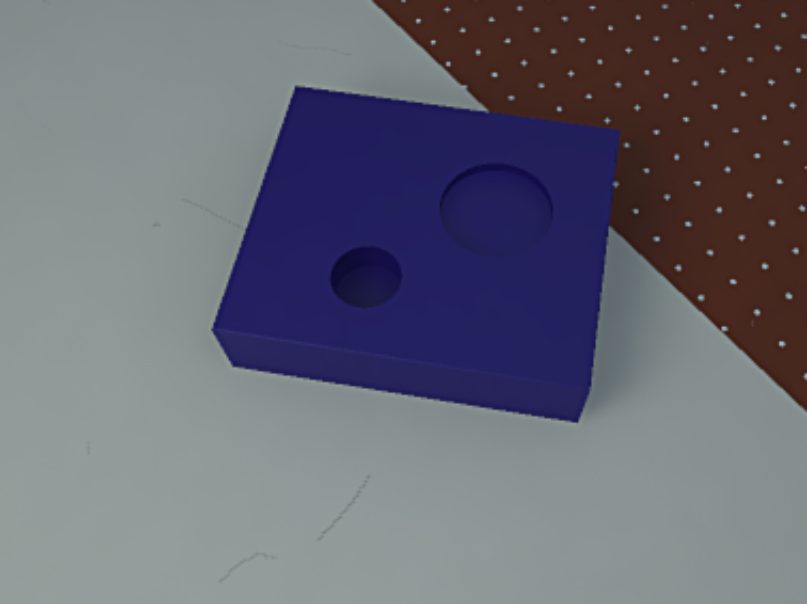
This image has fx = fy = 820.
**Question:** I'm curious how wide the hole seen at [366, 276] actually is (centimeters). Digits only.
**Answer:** 2

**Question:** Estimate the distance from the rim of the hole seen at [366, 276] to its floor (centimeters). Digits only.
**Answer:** 1

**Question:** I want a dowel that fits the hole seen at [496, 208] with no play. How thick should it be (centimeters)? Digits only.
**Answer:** 4

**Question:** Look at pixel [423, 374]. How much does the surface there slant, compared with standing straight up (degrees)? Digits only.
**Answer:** 1

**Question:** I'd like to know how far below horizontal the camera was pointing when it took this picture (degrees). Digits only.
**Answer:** 60

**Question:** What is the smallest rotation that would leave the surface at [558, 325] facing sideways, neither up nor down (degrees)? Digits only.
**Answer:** 90

